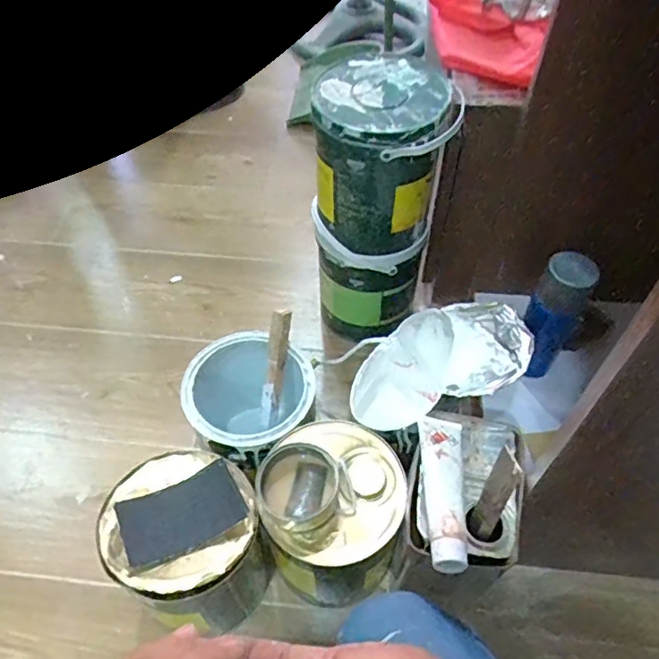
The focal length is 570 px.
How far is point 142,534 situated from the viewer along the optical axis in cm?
57.9

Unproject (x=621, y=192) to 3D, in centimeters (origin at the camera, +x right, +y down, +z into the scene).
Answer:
(33.0, -15.5, 64.5)

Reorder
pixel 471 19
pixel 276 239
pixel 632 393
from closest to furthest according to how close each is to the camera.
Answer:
pixel 632 393
pixel 471 19
pixel 276 239

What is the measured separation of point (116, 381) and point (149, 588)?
19.00 inches

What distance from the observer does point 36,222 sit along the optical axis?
1.182 m

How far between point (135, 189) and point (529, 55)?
0.869 metres

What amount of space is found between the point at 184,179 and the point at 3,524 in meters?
0.771

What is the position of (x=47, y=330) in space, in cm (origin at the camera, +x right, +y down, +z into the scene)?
(-49.9, 0.2, 101.3)

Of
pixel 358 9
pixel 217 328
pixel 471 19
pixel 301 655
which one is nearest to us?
pixel 301 655

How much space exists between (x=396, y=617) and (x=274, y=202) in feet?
2.786

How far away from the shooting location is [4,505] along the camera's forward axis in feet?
2.735

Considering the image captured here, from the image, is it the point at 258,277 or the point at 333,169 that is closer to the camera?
the point at 333,169

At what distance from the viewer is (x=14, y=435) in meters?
0.896

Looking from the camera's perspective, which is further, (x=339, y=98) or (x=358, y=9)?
(x=358, y=9)

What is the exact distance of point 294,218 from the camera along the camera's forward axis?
113.4cm

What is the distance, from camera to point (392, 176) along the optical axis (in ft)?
2.285

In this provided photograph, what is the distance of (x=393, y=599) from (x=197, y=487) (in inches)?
9.11

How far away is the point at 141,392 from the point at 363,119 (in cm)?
56.5

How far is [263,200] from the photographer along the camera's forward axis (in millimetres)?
1182

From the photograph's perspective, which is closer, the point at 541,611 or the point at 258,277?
the point at 541,611

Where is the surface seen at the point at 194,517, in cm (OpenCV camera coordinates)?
(-14.1, 19.6, 59.8)

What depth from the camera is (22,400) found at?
0.931 meters

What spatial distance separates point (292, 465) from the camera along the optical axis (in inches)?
25.01
